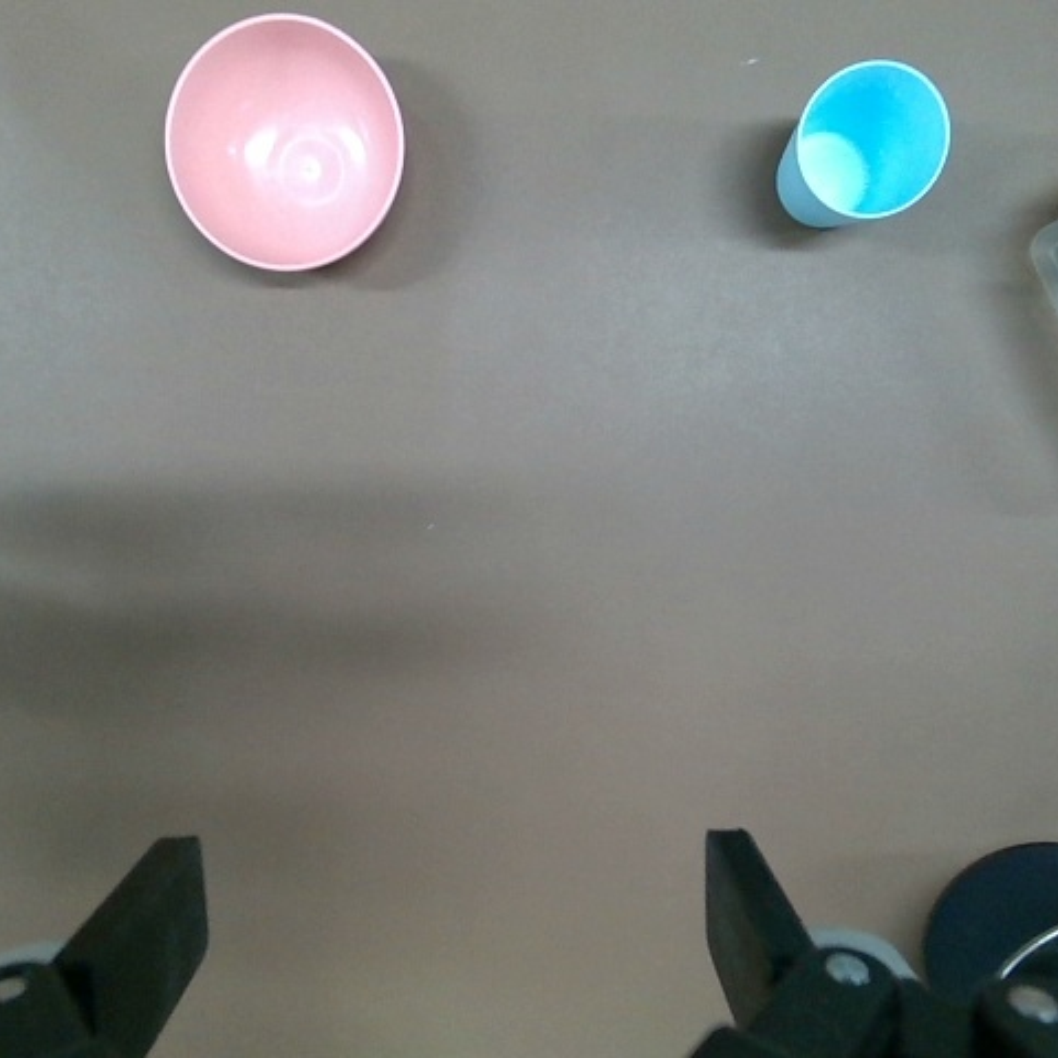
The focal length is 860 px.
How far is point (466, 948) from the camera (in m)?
0.603
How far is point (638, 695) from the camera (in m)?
0.565
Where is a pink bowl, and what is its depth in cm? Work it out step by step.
Position in the image: (285, 142)
Edges: (166, 142), (404, 142)
Span in pixels = 404 - 166 = 238 px
True span ~ 13.5 cm
Depth = focal length * true span / span in pixels = 860 * 13.5 / 238 = 48.8 cm
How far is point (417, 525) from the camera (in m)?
0.552
